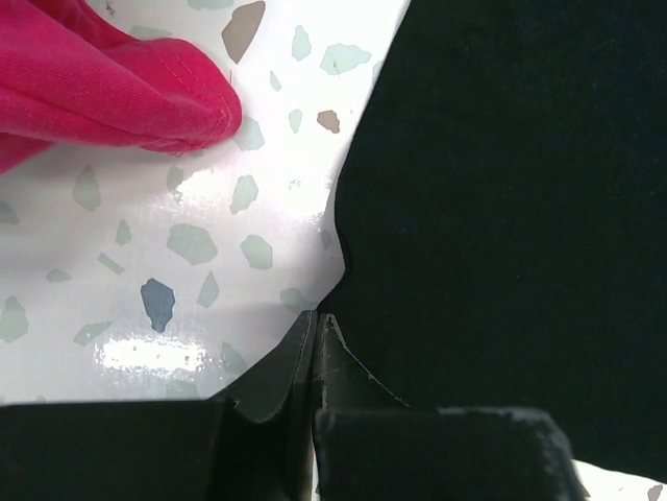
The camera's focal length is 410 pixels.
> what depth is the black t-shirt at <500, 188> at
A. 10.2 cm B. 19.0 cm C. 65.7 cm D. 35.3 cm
B
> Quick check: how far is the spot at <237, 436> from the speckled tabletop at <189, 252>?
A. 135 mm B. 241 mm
A
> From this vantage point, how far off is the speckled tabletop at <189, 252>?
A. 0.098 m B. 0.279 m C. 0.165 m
C
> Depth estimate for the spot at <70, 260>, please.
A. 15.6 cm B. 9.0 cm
A
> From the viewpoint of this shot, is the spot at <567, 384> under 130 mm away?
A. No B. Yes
A
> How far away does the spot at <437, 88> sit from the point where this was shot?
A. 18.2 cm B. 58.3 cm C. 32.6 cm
A
